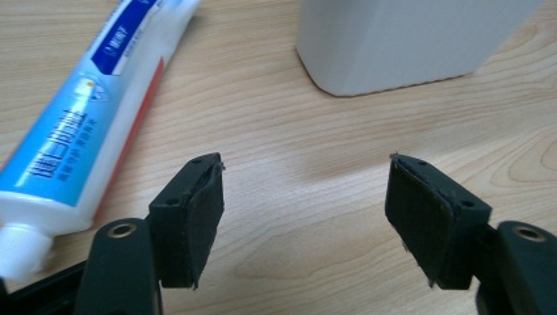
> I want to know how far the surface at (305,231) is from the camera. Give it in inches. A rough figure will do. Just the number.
6
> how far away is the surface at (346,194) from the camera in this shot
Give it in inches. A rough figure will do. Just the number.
6
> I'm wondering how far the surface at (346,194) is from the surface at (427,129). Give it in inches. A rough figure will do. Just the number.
3
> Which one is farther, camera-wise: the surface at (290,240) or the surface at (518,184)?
surface at (518,184)
